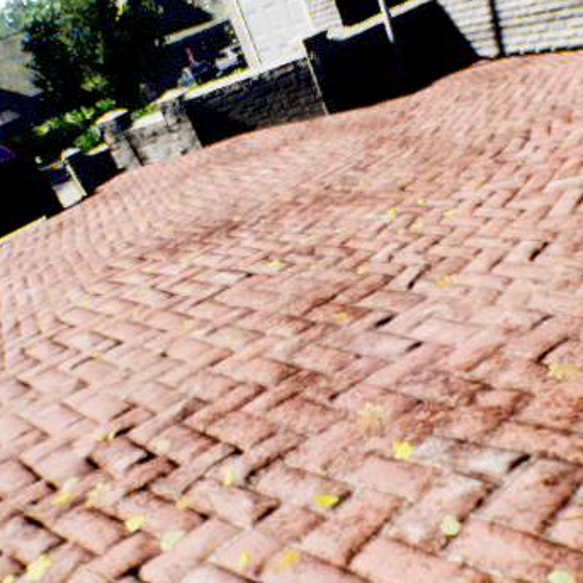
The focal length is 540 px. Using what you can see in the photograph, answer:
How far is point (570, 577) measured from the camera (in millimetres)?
1647

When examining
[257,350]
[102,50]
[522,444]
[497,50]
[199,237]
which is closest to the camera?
[522,444]

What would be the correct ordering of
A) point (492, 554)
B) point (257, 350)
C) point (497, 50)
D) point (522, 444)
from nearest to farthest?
1. point (492, 554)
2. point (522, 444)
3. point (257, 350)
4. point (497, 50)

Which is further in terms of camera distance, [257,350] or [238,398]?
[257,350]

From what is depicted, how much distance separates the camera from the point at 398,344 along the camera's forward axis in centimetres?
284

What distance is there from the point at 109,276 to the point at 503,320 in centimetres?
352

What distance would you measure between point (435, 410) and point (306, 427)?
1.95 feet

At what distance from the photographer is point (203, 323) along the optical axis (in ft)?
12.1

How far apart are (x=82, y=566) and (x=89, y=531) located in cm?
17

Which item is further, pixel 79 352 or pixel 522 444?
pixel 79 352

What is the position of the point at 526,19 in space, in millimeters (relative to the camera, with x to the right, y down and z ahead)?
(3126, -3625, 6947)

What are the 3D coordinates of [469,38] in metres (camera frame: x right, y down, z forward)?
(2.69, -3.82, 7.91)

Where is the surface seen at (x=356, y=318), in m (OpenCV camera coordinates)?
(0.38, 0.15, 3.15)

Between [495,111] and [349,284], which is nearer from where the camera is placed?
[349,284]

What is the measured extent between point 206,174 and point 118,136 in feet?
9.53

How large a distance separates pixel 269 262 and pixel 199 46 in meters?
43.0

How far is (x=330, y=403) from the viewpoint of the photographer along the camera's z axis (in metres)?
2.63

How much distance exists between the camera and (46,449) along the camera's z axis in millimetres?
3065

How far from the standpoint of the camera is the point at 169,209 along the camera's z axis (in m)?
6.11

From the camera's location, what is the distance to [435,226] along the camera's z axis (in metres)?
3.82

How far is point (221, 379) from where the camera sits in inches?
121

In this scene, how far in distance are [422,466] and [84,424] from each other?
6.41ft

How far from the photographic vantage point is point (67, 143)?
30599 millimetres
